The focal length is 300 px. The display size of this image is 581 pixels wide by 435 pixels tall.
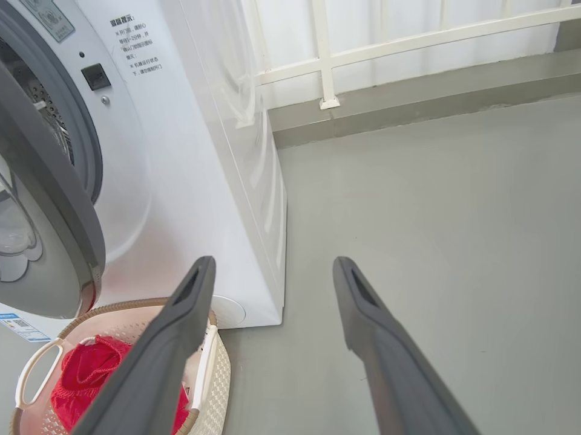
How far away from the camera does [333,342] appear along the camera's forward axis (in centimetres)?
52.5

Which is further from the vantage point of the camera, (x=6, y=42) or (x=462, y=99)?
(x=462, y=99)

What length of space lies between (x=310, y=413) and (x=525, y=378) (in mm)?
317

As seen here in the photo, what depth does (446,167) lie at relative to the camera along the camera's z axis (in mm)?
880

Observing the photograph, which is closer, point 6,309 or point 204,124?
point 204,124

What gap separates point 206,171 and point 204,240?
0.358 ft

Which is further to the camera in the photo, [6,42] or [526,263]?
[526,263]

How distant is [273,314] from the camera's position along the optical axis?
20.62 inches

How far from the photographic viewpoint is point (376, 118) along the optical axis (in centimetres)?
112.6

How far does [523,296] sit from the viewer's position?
532mm

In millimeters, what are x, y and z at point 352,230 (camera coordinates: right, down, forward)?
(150, 33, 749)

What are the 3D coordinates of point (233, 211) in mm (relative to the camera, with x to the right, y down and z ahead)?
(-75, -7, 381)

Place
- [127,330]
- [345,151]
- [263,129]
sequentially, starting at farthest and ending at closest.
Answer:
[345,151] → [263,129] → [127,330]

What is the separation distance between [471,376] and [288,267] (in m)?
0.387

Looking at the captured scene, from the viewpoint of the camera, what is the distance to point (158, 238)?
1.336ft

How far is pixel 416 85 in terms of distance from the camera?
120.7cm

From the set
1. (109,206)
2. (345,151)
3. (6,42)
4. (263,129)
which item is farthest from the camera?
(345,151)

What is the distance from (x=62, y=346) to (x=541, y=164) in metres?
1.147

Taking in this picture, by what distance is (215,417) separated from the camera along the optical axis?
1.274 ft

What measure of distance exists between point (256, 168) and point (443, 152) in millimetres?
674

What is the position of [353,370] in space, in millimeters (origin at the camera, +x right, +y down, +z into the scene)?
(104, 253, 481)

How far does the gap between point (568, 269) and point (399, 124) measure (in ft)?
2.385

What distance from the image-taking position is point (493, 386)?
429 millimetres
